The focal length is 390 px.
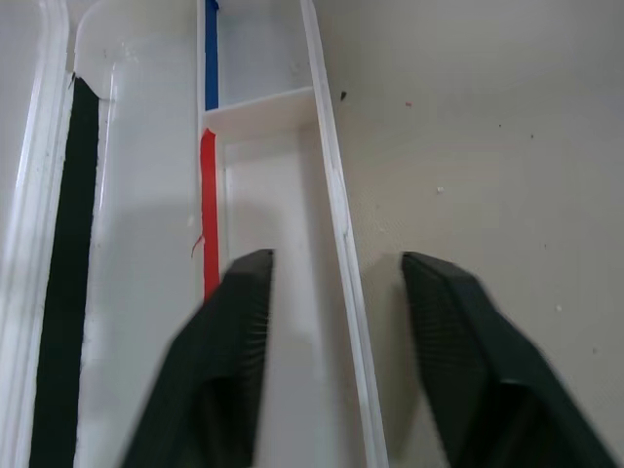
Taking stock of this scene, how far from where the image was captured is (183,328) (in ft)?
0.232

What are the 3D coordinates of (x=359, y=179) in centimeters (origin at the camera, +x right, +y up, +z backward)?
(1.5, 1.7, -11.8)

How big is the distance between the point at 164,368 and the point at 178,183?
7.9cm

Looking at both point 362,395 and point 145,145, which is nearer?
point 362,395

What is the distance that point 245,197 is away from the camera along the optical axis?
12.4 cm

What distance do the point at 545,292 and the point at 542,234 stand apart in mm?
16

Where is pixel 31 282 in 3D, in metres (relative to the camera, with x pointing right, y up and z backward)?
(-0.081, -0.013, -0.109)

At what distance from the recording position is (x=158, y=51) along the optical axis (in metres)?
0.149

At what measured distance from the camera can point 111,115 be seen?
14.9 cm

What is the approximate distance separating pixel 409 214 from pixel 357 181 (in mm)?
19

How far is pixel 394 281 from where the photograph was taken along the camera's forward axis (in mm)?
104

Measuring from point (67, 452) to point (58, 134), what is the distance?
0.099 m

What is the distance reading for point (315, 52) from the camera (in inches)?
4.72

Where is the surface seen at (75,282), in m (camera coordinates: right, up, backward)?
(-0.074, -0.015, -0.120)

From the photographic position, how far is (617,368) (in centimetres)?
8.8

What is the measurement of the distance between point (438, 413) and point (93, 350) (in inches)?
3.87

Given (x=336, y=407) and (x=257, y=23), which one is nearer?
(x=336, y=407)

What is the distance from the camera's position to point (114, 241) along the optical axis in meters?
0.127

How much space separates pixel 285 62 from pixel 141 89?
5.8 centimetres

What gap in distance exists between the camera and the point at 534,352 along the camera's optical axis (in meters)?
0.067

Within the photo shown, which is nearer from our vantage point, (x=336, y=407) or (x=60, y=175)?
(x=336, y=407)
